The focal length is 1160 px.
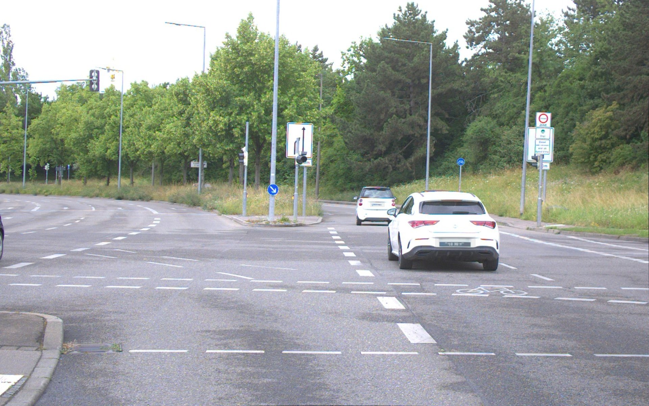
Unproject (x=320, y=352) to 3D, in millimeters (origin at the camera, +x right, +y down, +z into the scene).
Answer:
(-20, 1378, 10478)

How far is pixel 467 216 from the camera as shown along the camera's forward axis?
20.1 m

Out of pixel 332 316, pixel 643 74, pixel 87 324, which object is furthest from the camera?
pixel 643 74

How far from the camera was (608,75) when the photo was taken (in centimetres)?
7609

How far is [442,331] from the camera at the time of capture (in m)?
11.9

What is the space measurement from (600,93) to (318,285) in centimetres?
6320

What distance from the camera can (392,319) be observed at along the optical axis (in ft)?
42.9

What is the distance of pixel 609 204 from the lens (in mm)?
51749

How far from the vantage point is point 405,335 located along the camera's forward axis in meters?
11.6

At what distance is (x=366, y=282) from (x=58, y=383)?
9.96 meters

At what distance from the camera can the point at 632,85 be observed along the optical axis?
69.8 metres

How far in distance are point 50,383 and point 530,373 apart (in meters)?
3.75

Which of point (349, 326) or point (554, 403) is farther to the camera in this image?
point (349, 326)

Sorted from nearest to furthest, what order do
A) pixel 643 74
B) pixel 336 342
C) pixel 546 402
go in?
pixel 546 402 < pixel 336 342 < pixel 643 74

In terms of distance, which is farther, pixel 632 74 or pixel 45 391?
pixel 632 74

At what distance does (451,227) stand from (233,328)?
28.5ft

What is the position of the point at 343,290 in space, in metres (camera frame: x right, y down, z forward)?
(0.30, 1.30, 16.56)

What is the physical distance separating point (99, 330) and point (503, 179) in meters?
69.3

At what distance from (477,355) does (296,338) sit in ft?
6.28

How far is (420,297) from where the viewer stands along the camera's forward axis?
51.0 feet

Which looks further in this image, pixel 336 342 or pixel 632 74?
pixel 632 74

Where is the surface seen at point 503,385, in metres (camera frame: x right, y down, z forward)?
(1.38, 1.41, 8.82)

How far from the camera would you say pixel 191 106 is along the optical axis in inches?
3078
